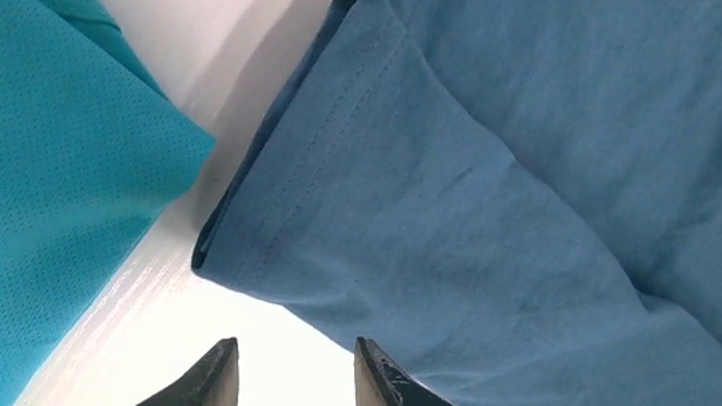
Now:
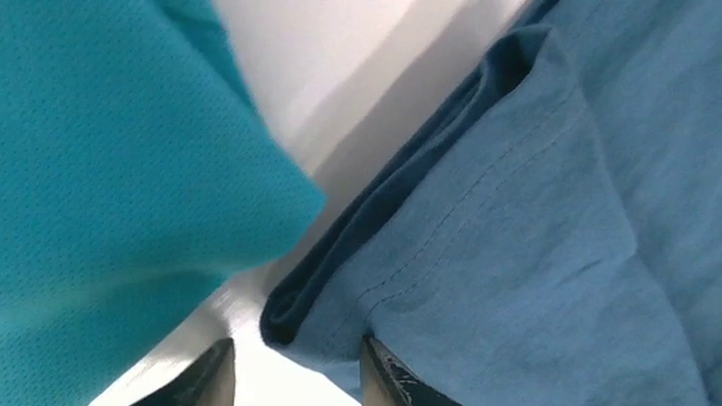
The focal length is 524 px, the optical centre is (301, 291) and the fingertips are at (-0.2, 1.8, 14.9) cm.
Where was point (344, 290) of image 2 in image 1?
[241, 219]
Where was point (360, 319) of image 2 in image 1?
[265, 246]
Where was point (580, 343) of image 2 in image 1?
[491, 252]
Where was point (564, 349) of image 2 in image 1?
[476, 258]
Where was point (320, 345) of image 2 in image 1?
[234, 271]
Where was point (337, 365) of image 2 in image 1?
[255, 287]
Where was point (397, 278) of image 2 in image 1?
[282, 202]
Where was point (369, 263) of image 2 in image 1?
[255, 192]
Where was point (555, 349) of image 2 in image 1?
[465, 258]
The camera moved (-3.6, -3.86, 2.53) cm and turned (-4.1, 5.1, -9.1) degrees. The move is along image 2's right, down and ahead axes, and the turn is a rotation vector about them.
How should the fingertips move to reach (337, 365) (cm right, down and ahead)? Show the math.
Match in image 1: (255, 287)
Lens distortion: small
With the camera's turn undone = (255, 287) rotated by (4.1, -5.1, 9.1) degrees = (212, 238)
Shift in y = 238 − 365 = -127 px
Pixels from centre = 238 − 291 = -53 px
Depth = (focal length × move down − pixels from centre × move ahead) ÷ shift = (524 × (-3.86) − (-53) × 2.53) ÷ (-127) = (-2022.64 − (-134.09)) ÷ (-127) = -1888.55 ÷ (-127) = 14.9 cm
Right of the camera = (x − centre x) × depth ÷ focal length = (337 − 301) × 14.9 ÷ 524 = 1.0 cm
Down from the camera = (y − centre y) × depth ÷ focal length = (365 − 291) × 14.9 ÷ 524 = 2.1 cm
From the fingertips = (right, down, depth) − fingertips = (1.0, 2.1, 14.9) − (-0.2, 1.8, 14.9) = (1.2, 0.3, 0.0) cm
Between the fingers? yes
